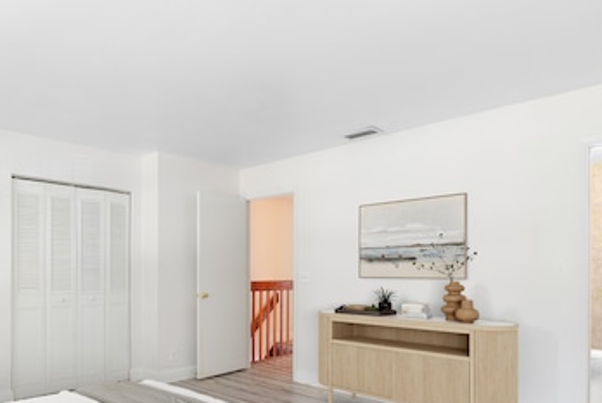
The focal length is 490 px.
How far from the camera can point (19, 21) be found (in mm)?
2459

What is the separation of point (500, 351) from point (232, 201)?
3212mm

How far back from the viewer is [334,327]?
440 centimetres

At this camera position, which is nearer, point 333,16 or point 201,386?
point 333,16

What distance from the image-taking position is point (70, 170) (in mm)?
4601

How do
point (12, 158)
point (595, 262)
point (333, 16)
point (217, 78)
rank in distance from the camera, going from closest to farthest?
point (333, 16) < point (217, 78) < point (12, 158) < point (595, 262)

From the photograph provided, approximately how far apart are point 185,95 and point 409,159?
6.78ft

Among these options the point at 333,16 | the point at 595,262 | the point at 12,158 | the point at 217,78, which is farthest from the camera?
the point at 595,262

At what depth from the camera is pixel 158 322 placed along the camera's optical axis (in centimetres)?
484

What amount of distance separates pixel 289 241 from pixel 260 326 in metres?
1.79

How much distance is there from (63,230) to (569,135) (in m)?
4.27

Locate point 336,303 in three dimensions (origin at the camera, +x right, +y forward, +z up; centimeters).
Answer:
(33, 485, -103)

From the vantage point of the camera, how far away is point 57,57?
114 inches

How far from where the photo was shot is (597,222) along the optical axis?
5.49 m

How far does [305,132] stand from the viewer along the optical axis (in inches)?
178

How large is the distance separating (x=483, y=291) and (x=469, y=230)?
0.50m

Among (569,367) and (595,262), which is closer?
(569,367)

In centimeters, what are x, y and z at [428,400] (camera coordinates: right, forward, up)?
(95, 368, -152)

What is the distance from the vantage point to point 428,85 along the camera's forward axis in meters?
3.58

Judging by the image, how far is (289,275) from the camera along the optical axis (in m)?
7.92

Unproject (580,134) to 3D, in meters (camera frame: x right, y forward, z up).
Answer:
(1.90, 3.74, 0.43)

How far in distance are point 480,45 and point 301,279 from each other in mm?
2882
